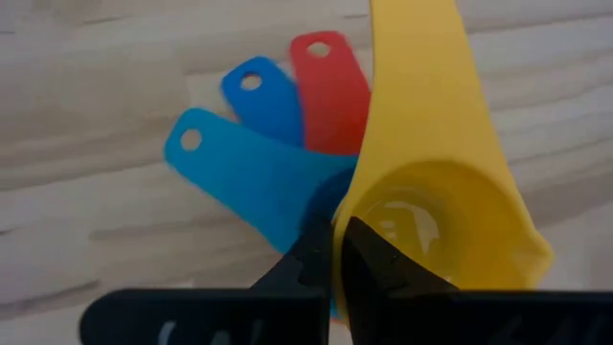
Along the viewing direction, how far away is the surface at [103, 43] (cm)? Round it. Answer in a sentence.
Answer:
In this image, the depth of the surface at [103, 43] is roughly 18 centimeters.
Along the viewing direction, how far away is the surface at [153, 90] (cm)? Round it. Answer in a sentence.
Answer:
In this image, the depth of the surface at [153, 90] is roughly 18 centimeters.
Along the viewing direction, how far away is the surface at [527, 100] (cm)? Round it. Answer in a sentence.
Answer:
In this image, the depth of the surface at [527, 100] is roughly 22 centimeters.
